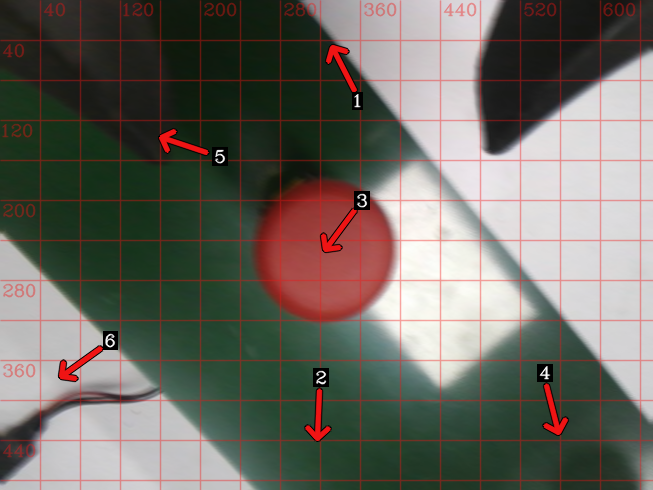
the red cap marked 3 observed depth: 0.099 meters
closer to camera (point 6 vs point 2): point 2
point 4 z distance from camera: 0.223 meters
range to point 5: 0.107 meters
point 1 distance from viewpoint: 0.196 meters
